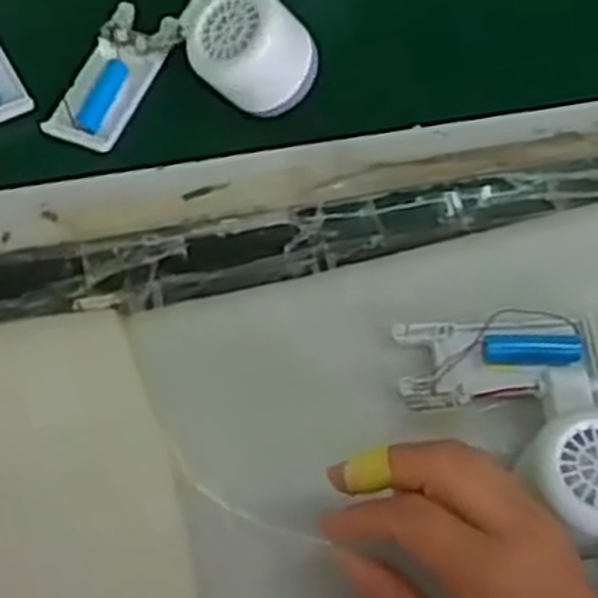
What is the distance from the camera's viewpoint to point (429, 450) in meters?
0.376

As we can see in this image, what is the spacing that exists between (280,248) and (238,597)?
0.186m

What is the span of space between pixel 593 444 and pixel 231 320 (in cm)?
18.5

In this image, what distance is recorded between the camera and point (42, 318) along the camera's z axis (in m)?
0.488

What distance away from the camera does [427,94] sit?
82.0 centimetres

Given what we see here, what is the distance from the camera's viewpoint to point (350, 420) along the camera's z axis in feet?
1.497

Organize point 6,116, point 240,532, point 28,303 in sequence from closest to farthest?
point 240,532 → point 28,303 → point 6,116

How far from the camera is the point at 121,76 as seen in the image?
0.557 meters

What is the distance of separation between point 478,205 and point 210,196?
15.0 centimetres

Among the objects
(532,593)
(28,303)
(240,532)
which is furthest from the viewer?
(28,303)

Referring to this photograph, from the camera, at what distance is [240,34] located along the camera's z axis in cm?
50.9

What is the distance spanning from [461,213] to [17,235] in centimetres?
24.3

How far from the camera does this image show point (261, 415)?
463 millimetres

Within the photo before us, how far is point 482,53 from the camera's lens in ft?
2.590

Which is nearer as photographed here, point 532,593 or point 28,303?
point 532,593

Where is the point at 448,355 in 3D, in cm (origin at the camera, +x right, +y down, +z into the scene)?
(7.6, 2.9, 48.2)

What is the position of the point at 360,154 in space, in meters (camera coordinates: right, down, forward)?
(0.036, -0.084, 0.552)

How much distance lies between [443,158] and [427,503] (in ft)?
0.830

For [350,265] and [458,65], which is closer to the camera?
[350,265]

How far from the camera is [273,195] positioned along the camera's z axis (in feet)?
1.748

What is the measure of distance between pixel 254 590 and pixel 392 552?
0.090 metres

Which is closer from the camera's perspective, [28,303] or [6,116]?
[28,303]

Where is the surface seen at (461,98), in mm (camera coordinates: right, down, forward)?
(138, -170, 811)
